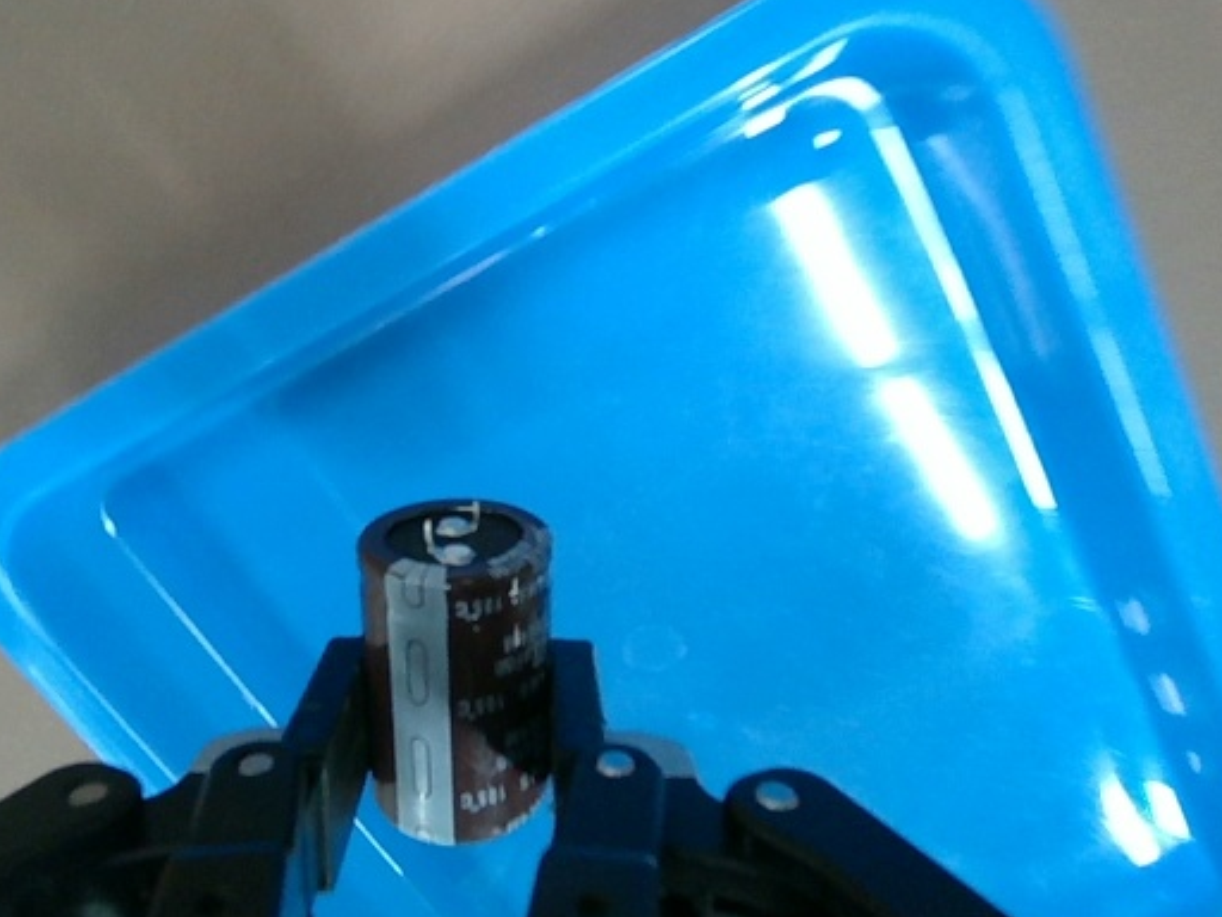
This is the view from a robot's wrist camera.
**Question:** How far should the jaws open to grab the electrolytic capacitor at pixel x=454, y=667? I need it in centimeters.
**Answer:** Close to 2.8 cm.

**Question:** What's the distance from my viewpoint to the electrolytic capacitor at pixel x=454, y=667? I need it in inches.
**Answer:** It's roughly 5.2 in from the lens.

